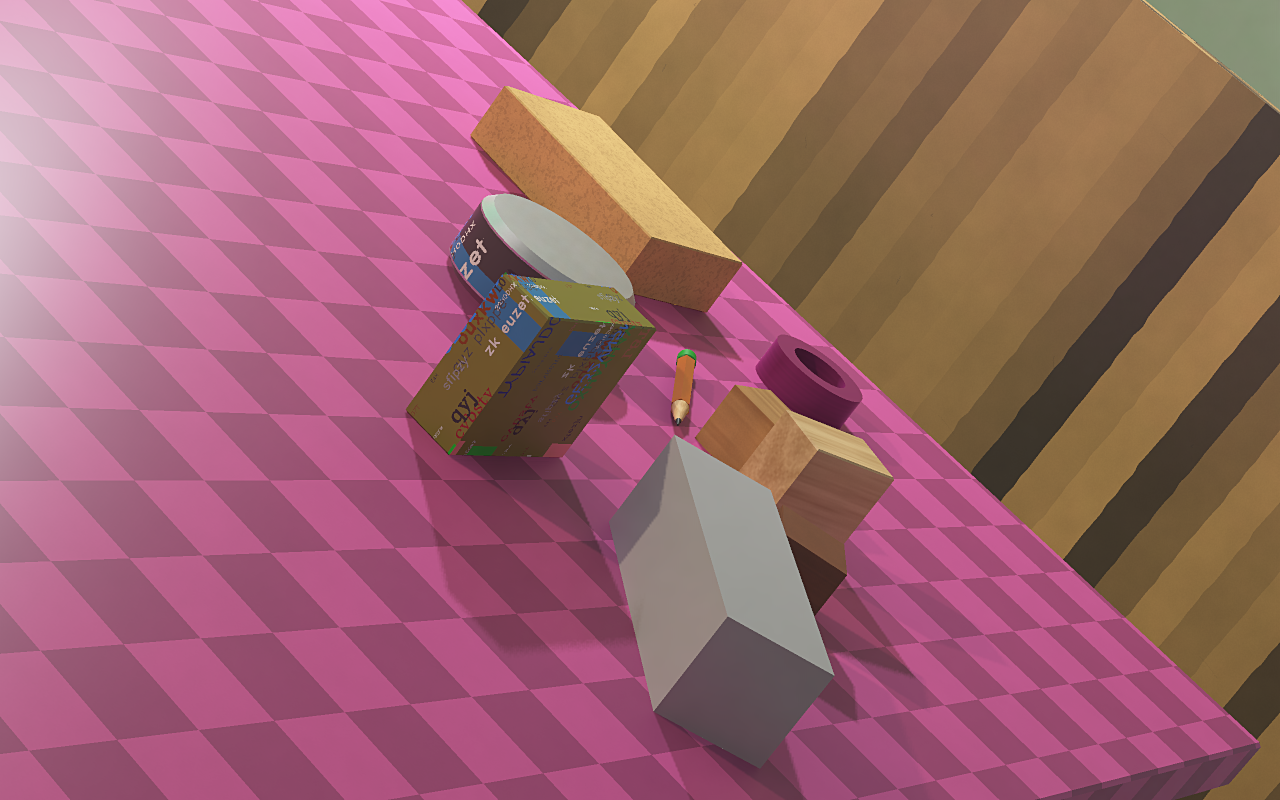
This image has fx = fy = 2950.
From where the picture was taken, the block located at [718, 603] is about 3.5 ft away.
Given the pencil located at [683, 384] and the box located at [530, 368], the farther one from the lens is the pencil.
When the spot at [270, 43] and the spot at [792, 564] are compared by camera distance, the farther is the spot at [270, 43].
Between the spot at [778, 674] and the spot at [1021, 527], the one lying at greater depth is the spot at [1021, 527].
